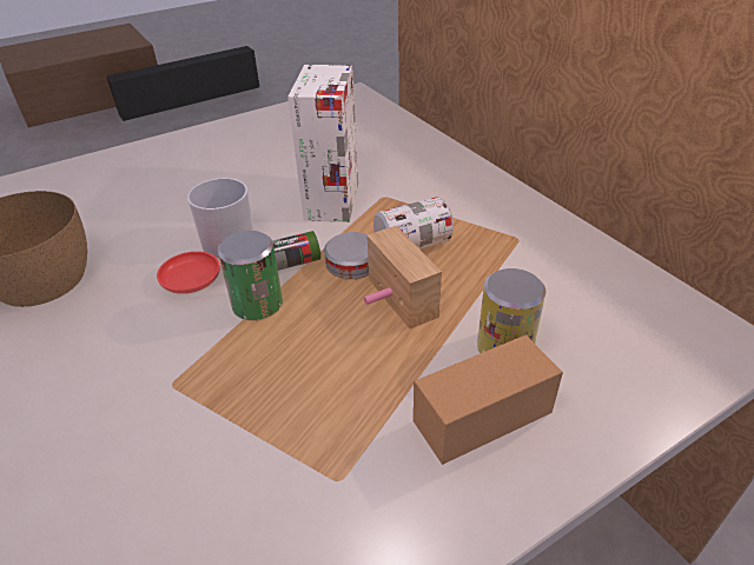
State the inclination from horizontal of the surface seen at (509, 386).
0°.
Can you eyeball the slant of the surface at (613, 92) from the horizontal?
90°.
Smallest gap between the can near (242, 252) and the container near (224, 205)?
90 mm.
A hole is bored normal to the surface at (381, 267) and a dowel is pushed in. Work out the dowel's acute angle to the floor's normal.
90°.
